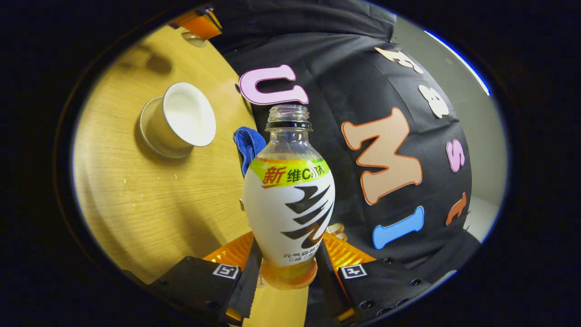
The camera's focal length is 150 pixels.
The range from the camera to the surface at (335, 241) is 10.9 centimetres.
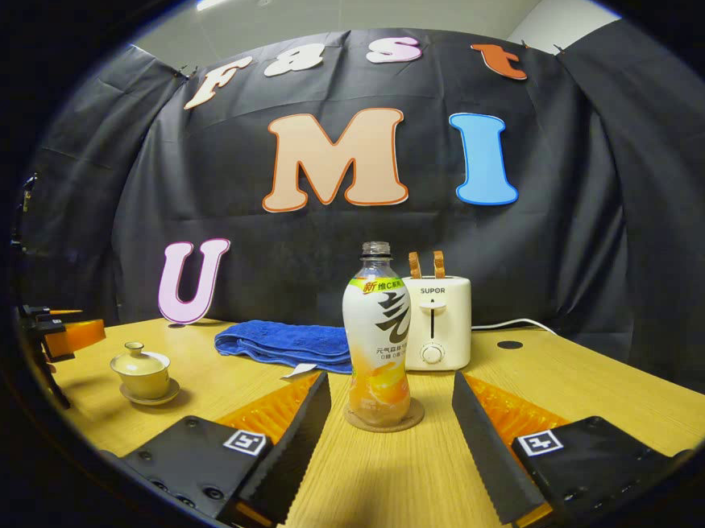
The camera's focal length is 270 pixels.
The range from the camera to the towel seen at (275, 343) is 51.2 centimetres.
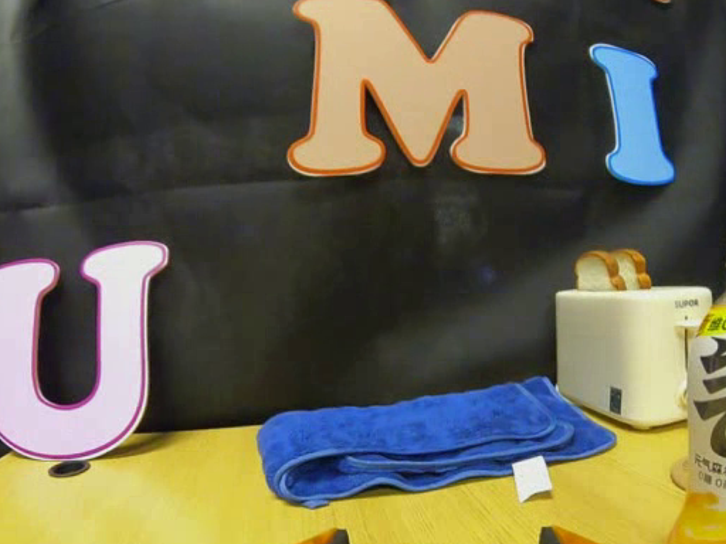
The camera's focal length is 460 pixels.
The range from the camera to the surface at (302, 469) is 37.6 centimetres.
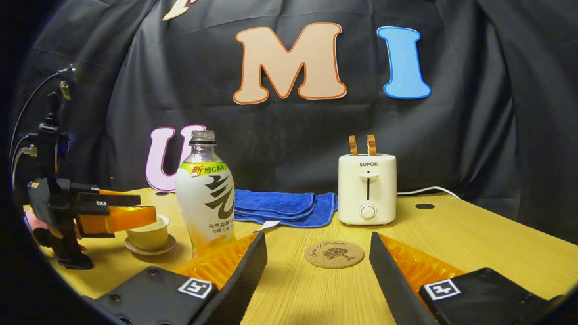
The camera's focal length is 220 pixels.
The range from the camera to the round cork coaster seen at (335, 253) is 32.2 centimetres.
